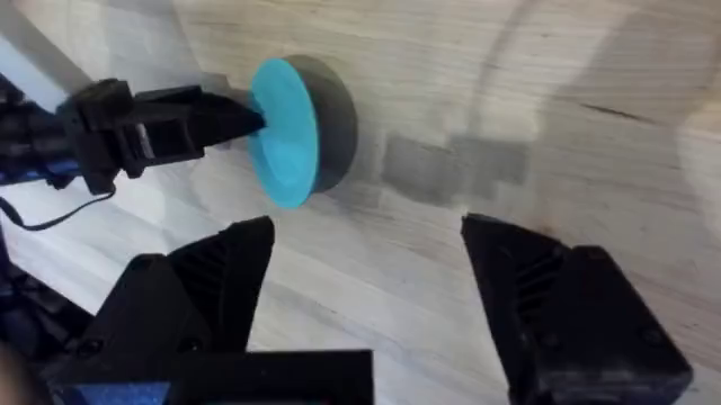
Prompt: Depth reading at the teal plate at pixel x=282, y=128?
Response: approximately 0.333 metres

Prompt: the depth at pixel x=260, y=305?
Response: approximately 0.437 metres

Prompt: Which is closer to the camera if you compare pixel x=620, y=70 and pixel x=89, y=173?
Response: pixel x=620, y=70

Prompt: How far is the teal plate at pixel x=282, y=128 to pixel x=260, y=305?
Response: approximately 0.204 metres

